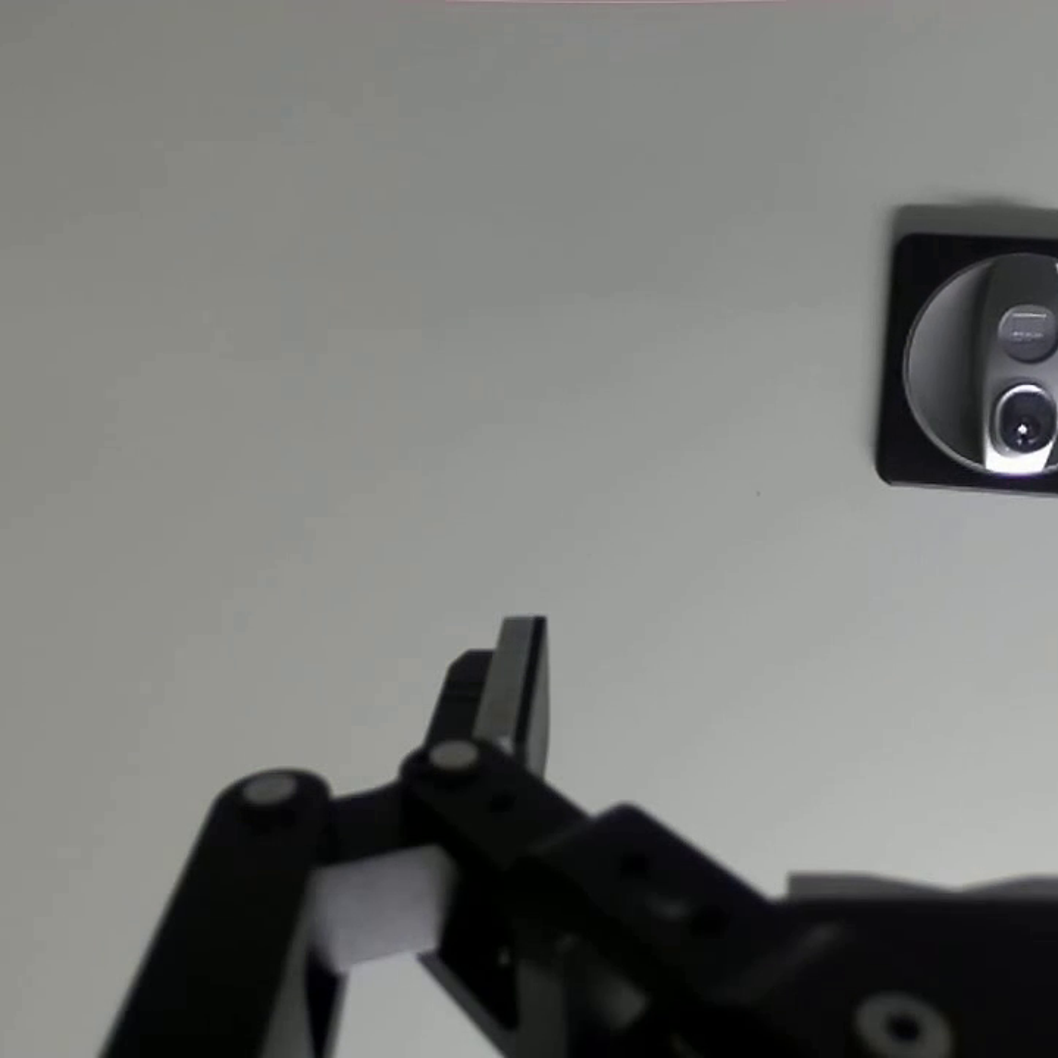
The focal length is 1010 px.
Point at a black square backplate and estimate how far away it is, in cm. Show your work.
Position in the image: (930, 254)
Endpoints: (1010, 490), (1026, 238)
Apparent size = sqrt((1026 - 1010)^2 + (490 - 238)^2) = 253 px
Physical size: about 8.5 cm
Distance from the camera = focal length * physical size / apparent size = 1010 * 8.5 / 253 = 33.9 cm
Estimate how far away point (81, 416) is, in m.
0.376
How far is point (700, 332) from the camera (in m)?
0.352
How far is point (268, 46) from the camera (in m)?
0.364
